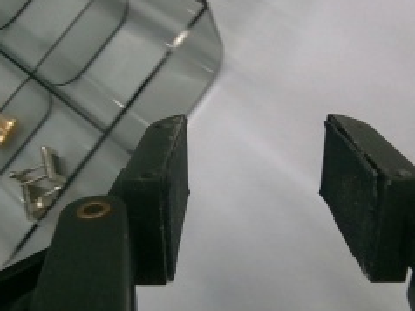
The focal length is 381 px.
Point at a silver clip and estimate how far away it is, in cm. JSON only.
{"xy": [38, 180], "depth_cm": 17.8}
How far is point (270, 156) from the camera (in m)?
0.163
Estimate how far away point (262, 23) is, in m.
0.183
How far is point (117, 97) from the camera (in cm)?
18.4
